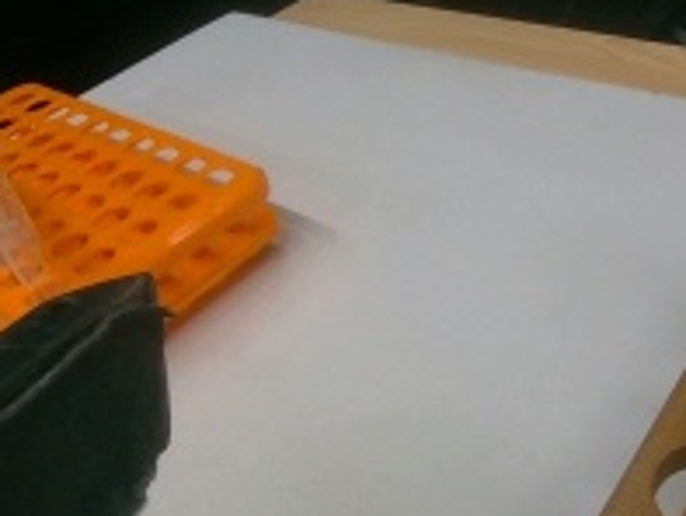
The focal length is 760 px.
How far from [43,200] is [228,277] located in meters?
0.098

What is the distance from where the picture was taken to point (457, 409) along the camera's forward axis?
0.284 metres

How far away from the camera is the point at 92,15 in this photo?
1.197m

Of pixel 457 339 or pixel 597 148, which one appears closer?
pixel 457 339

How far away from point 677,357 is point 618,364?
2.2cm

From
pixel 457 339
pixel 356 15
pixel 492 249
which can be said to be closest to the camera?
pixel 457 339

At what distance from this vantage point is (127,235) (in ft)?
1.169

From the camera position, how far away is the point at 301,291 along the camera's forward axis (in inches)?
14.29

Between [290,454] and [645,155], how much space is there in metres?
0.233

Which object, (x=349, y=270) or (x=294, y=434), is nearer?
(x=294, y=434)

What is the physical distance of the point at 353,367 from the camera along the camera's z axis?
31.6 centimetres

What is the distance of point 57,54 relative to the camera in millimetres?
1166

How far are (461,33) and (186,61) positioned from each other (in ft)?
0.710

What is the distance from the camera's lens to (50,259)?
13.85 inches

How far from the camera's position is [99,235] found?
35.9cm

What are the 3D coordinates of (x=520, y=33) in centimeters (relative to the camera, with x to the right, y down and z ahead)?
(13.4, -16.9, 55.7)

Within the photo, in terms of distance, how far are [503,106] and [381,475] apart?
0.258 meters

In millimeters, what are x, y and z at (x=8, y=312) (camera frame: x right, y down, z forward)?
(-132, 22, 327)

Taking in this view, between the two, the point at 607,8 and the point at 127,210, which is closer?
the point at 127,210

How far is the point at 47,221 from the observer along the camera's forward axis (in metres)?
0.380

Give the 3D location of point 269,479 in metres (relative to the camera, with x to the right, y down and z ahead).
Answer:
(-0.026, 0.081, 0.284)

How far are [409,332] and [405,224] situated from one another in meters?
0.077

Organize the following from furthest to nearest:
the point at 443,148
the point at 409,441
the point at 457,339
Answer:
the point at 443,148 > the point at 457,339 > the point at 409,441
